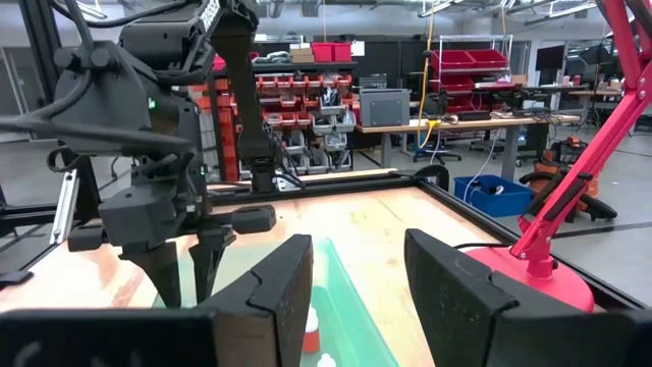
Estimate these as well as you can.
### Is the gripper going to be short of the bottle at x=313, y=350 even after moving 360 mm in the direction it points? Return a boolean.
False

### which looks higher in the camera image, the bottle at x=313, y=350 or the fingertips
The fingertips

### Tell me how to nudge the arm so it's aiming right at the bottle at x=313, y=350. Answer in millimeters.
Left: 25 mm / down: 205 mm

